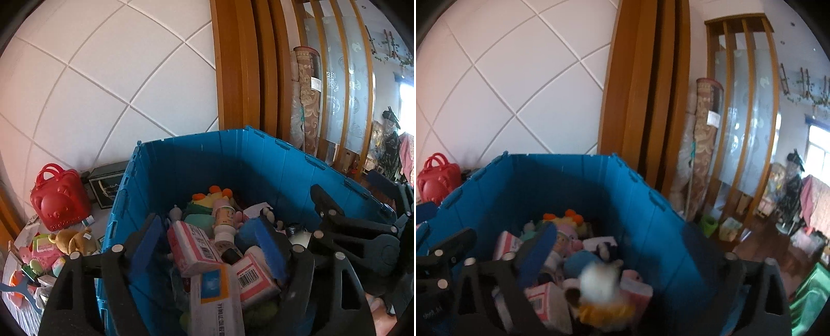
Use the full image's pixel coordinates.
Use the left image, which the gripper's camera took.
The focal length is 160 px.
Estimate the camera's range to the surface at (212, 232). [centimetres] About 37.0 cm.
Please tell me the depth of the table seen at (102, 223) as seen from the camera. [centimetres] About 54.9 cm.
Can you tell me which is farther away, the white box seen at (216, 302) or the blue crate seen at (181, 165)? The blue crate.
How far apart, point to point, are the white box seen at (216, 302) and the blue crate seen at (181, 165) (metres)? About 0.447 m.
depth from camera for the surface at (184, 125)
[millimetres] About 775 mm.
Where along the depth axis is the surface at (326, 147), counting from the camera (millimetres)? About 1087 mm.
